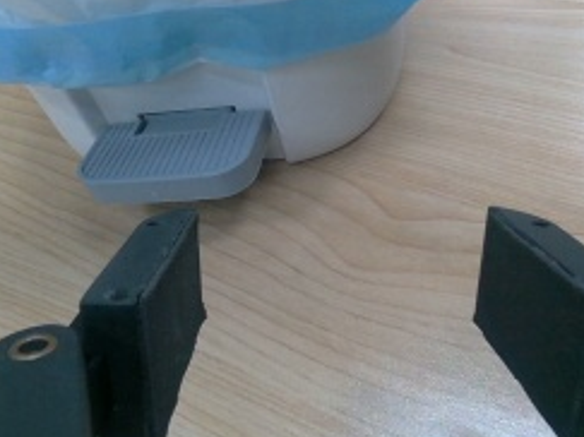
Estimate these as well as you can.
Looking through the camera, the blue-edged liner at column 243, row 30 is about 15.7 cm away.
Of the grey pedal at column 171, row 152 and the spot at column 306, row 430, nearest the camera position is the spot at column 306, row 430.
The distance from the camera to the spot at column 467, row 217 is 17.9 cm.
The distance from the camera to the spot at column 78, row 366 is 6.3 cm.
Comparing how far the spot at column 424, row 99 and the spot at column 553, row 270 are from the camera, the farther is the spot at column 424, row 99.
